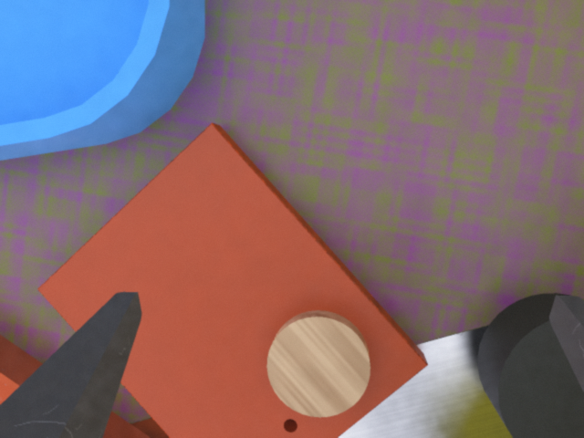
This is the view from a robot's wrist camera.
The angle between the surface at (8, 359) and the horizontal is 90 degrees.
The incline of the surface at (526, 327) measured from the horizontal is 90 degrees.
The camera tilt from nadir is 8 degrees.
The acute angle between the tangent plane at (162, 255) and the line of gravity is 90 degrees.
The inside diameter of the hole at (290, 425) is 0.6 cm.
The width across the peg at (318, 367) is 3.9 cm.
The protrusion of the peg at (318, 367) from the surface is 0.9 cm.
